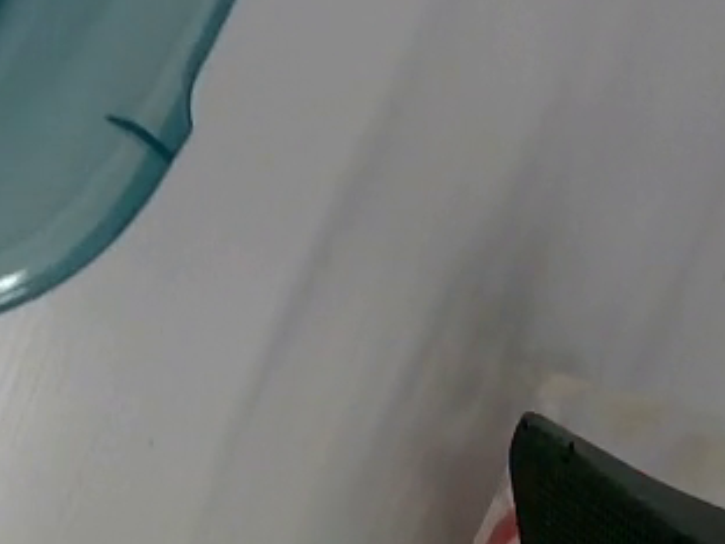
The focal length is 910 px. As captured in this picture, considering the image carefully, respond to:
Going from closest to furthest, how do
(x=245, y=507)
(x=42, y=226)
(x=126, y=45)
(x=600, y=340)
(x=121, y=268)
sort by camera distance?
(x=42, y=226) → (x=126, y=45) → (x=121, y=268) → (x=245, y=507) → (x=600, y=340)

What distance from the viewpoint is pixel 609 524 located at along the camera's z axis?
112 mm

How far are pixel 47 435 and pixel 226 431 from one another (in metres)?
0.082

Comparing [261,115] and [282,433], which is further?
[282,433]

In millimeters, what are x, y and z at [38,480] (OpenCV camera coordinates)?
(-122, 78, 326)

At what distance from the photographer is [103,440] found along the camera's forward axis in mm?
341

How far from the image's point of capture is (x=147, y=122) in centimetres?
24.2

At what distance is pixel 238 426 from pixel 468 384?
0.473ft

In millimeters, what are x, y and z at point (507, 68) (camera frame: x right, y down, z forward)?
(67, -95, 446)

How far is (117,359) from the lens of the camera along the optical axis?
0.338m

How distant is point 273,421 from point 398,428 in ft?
0.264

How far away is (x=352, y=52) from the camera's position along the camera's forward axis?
38.2 cm

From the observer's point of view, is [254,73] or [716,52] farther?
[716,52]

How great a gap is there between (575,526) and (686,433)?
12.19 inches

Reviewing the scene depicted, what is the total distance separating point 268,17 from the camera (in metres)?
0.351

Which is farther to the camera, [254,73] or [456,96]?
[456,96]

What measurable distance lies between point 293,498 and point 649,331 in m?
0.277

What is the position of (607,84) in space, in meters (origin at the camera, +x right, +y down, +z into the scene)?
(0.126, -0.097, 0.501)

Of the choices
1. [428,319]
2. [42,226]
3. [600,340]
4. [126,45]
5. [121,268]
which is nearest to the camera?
[42,226]

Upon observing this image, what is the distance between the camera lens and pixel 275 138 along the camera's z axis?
365 millimetres

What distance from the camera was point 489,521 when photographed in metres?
0.482

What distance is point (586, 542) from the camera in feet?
0.393

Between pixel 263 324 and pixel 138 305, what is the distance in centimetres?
6.1
